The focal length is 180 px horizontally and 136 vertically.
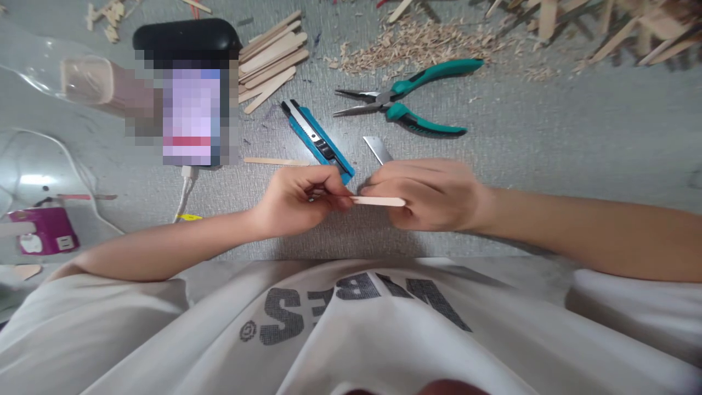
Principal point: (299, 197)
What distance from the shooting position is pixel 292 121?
219mm

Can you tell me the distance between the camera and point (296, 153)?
0.770 ft

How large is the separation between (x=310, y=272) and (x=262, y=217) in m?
0.121

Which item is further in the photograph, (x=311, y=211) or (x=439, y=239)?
(x=439, y=239)

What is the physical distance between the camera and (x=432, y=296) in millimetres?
178

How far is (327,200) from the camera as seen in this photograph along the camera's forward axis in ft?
0.584

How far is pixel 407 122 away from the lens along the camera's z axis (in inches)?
8.11

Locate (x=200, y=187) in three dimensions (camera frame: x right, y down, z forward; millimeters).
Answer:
(-146, -19, 260)

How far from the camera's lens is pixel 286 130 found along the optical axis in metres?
0.232

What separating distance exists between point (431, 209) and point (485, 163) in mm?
174

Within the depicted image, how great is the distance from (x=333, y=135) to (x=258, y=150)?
103mm

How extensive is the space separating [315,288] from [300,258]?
0.057m

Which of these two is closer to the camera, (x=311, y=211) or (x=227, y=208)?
(x=311, y=211)

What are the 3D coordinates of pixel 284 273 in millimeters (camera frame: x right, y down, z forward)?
(-21, 139, 244)

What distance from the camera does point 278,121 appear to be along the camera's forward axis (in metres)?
0.231

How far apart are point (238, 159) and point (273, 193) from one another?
12.2 centimetres

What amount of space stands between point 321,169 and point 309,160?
0.275ft

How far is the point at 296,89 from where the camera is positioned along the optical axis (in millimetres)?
223

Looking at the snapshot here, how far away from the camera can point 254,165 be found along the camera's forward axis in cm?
24.4

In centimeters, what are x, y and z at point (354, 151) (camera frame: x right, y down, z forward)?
(7.0, -7.8, 22.7)
